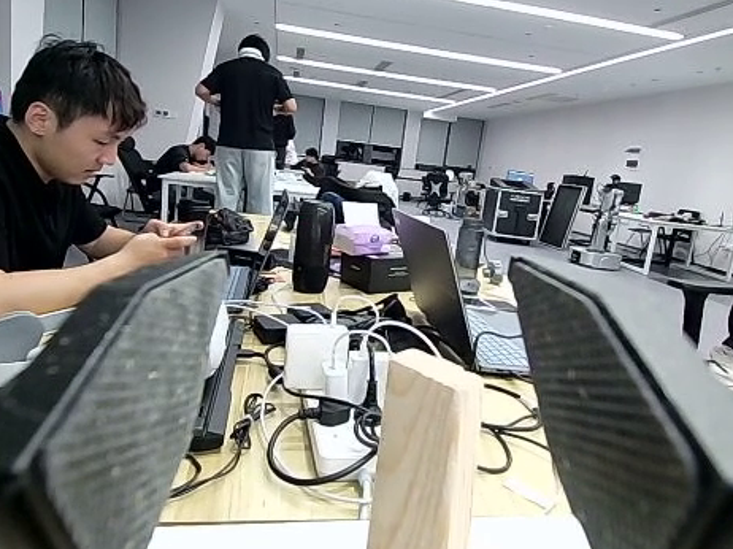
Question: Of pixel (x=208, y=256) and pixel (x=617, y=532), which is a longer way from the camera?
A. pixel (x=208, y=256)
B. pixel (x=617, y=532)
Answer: A

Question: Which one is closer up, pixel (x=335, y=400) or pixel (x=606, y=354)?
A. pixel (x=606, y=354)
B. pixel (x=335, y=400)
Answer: A

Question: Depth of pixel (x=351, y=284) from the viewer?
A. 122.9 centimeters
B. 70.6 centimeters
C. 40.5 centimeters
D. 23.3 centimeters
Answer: A

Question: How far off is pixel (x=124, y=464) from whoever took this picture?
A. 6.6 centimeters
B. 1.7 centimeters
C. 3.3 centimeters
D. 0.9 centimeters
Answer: A

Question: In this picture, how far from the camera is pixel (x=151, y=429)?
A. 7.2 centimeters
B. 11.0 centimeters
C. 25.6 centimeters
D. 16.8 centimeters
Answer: A

